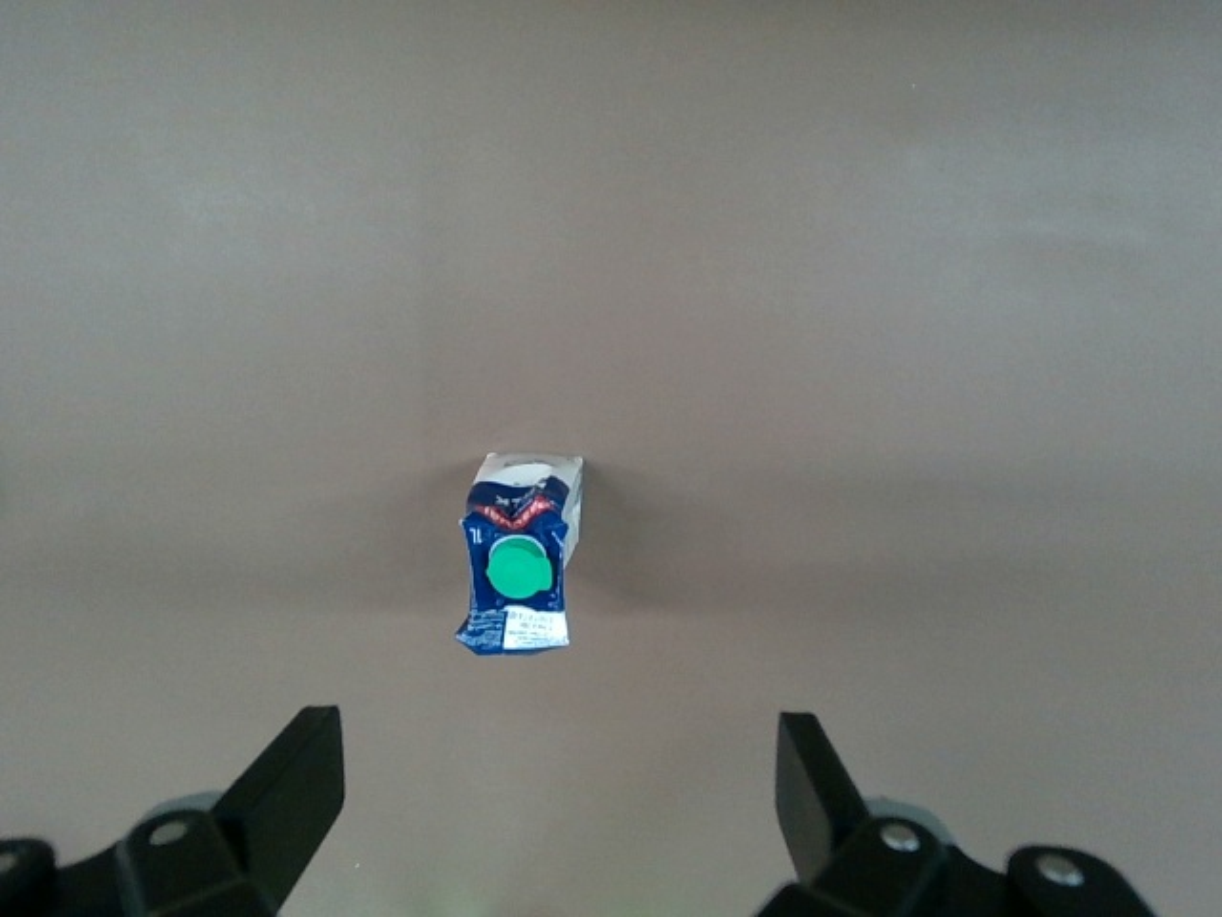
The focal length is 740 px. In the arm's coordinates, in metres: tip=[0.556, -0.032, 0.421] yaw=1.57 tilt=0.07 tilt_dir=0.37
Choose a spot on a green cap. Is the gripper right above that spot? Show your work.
Green cap: pixel (520, 568)
Where the gripper would land: (583, 442)
Error right in the picture ≈ -0.033 m
Error up in the picture ≈ -0.038 m
Picture right, in the arm's axes = (cos(yaw), sin(yaw)) = (cos(1.57), sin(1.57)) = (0.001, 1.000)
Picture up, in the arm's axes = (-sin(yaw), cos(yaw)) = (-1.000, 0.001)
Move = error right × picture right + error up × picture up = -0.033 × (0.001, 1.000) + (-0.038) × (-1.000, 0.001) = (0.038, -0.033) m
Target = tip + move = (0.556, -0.032) + (0.038, -0.033) = (0.594, -0.065) m
Length of the move = √(0.038² + (-0.033)²) = 0.050 m
Lined up (within 0.02 m)? 0.050 ≥ 0.02, so no
